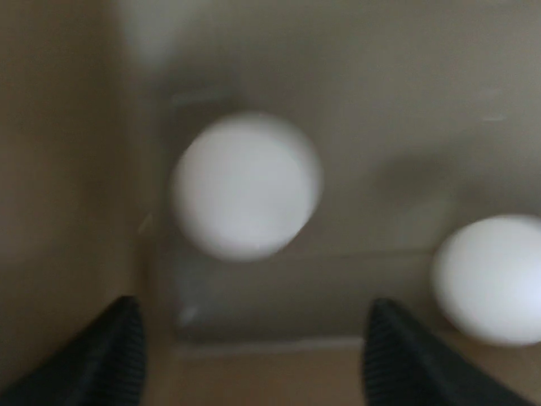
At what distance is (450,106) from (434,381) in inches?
4.15

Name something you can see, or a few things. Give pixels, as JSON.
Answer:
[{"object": "small white table tennis ball", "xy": [246, 186]}]

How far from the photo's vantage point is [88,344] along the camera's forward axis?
0.090 meters

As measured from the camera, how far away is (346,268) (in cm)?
17.3

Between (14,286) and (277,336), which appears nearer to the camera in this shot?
(14,286)

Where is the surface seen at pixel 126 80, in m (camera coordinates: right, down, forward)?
(-0.041, -0.035, 0.143)

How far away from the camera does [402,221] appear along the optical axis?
0.550ft

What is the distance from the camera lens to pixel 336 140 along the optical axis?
0.527ft

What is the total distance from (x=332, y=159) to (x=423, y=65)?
4.0 centimetres

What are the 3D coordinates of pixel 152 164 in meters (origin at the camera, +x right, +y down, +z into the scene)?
(-0.036, -0.012, 0.153)

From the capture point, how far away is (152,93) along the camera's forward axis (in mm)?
151

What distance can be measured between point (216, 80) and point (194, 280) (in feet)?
0.208

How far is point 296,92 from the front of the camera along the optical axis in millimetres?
159

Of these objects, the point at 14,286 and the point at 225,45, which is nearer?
the point at 14,286

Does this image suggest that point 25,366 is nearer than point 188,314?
Yes

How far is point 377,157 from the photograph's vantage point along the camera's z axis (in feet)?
0.535

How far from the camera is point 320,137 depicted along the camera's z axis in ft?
0.527
